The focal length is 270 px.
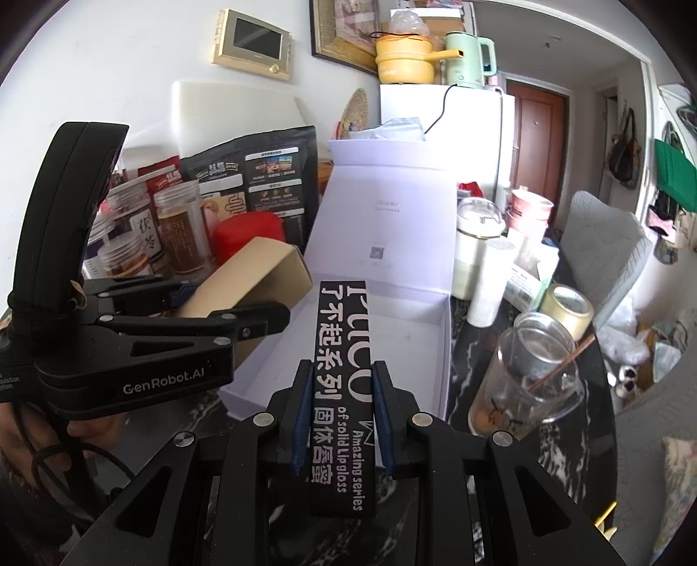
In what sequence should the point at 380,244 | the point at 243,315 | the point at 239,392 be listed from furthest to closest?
1. the point at 380,244
2. the point at 239,392
3. the point at 243,315

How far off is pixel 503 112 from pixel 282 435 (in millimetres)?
1059

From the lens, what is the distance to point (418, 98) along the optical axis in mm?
740

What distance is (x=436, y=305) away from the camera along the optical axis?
1.169 ft

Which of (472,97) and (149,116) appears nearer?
(149,116)

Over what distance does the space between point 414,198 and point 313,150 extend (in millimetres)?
177

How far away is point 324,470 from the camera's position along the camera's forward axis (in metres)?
0.082

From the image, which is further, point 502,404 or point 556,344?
point 556,344

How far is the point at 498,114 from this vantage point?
65.1 cm

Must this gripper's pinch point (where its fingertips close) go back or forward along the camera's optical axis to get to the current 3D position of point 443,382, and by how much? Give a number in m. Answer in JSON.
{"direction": "forward", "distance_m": 0.118}

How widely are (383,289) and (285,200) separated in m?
0.208

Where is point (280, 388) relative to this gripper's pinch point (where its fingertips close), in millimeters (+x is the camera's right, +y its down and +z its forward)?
(-75, 71, 169)

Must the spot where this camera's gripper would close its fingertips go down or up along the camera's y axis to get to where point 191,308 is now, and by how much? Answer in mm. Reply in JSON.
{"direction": "up", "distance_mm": 29}

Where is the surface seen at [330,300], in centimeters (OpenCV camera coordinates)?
(-0.6, 0.1, 13.7)

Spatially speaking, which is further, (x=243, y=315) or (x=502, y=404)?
(x=502, y=404)

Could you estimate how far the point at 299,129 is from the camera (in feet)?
1.185

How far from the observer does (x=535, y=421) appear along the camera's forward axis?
0.542 feet

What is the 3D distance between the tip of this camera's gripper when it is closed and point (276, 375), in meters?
0.210

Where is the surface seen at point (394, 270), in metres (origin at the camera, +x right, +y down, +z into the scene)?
(0.071, -0.037, 0.367)

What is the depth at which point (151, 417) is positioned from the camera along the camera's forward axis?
0.251 meters

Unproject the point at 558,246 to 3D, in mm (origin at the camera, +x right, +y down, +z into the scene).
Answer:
(669, -159, 621)

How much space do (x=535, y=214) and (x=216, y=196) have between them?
545 millimetres

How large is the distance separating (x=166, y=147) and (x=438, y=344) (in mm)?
548

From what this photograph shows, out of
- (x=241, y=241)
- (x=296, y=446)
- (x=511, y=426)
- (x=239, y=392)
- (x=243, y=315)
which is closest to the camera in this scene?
(x=296, y=446)

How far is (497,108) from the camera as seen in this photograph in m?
0.641

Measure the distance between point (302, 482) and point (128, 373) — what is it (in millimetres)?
210

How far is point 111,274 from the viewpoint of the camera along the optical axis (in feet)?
0.674
